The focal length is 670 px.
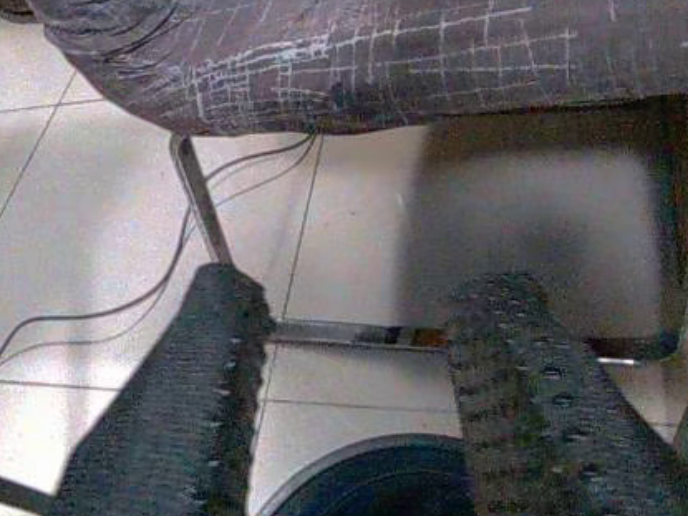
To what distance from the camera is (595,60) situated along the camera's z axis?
0.391 metres

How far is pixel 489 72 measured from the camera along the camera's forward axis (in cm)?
41.0

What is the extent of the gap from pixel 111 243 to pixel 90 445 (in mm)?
950

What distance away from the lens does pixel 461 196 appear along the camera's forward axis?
2.811 feet

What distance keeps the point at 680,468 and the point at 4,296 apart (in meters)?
1.040

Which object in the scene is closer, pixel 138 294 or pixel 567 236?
pixel 567 236

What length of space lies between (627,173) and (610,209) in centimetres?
5.8

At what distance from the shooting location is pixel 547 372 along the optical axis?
0.073 meters

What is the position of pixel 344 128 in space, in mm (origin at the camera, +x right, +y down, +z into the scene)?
(0, -92, 474)

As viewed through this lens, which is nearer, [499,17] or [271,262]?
[499,17]

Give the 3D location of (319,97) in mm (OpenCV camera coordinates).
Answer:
(-17, -110, 452)

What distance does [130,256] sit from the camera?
938 millimetres

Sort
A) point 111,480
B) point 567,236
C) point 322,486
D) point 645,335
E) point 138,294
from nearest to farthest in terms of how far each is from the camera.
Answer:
point 111,480 → point 322,486 → point 645,335 → point 567,236 → point 138,294

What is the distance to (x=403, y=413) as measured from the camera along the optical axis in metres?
0.728

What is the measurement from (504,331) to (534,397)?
13mm

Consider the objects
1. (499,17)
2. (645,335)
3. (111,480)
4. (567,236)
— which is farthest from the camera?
(567,236)

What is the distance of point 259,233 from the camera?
903mm

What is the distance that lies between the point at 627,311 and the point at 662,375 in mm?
77

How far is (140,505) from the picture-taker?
0.197 ft

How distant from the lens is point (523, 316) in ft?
0.282

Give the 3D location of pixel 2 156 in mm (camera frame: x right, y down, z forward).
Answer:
(-600, -177, 1138)

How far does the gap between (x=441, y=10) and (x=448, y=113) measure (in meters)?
0.067
